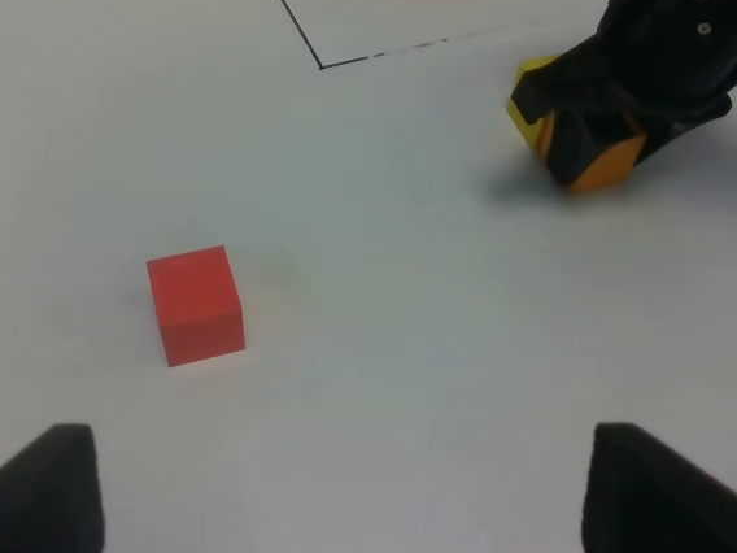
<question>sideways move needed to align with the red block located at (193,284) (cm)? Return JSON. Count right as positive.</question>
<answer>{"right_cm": -6.8}</answer>
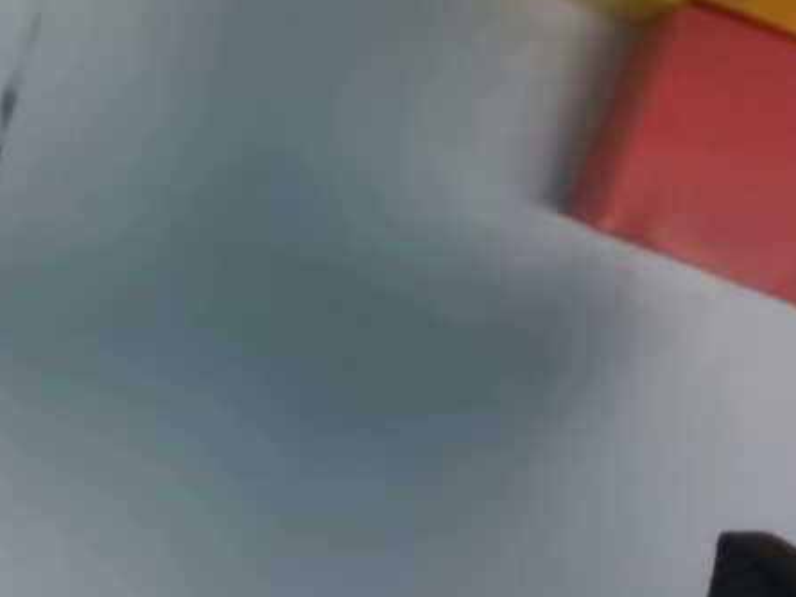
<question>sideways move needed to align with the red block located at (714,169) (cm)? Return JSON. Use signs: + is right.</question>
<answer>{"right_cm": 6.7}</answer>
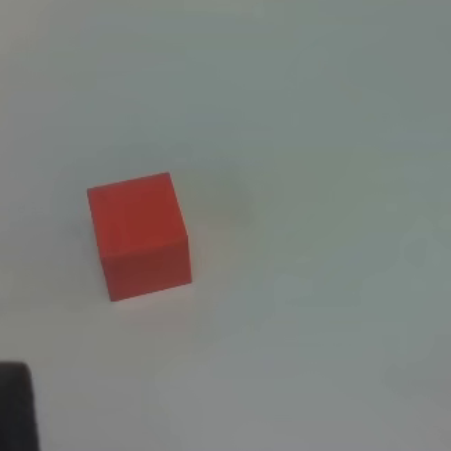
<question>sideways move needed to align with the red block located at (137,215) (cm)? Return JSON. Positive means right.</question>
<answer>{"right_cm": -6.8}</answer>
